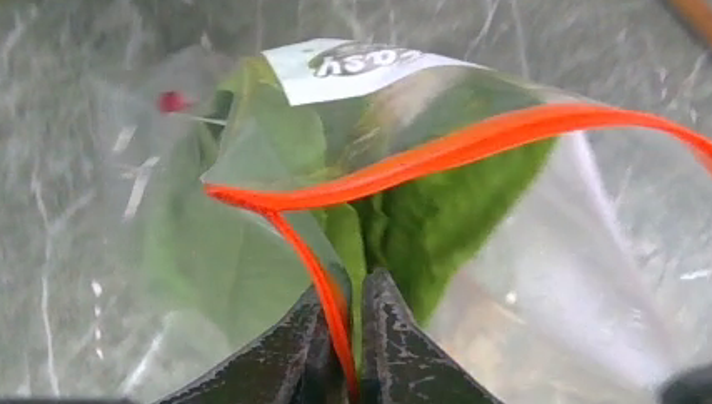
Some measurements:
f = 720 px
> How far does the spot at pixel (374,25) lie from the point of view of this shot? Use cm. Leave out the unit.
44.2
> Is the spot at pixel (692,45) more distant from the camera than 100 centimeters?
No.
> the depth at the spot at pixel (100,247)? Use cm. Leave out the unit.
35.6
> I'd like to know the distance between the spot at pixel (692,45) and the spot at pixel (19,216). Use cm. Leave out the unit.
49.0
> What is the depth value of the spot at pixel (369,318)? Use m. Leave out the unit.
0.112
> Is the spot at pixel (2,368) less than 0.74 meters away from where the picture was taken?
Yes.
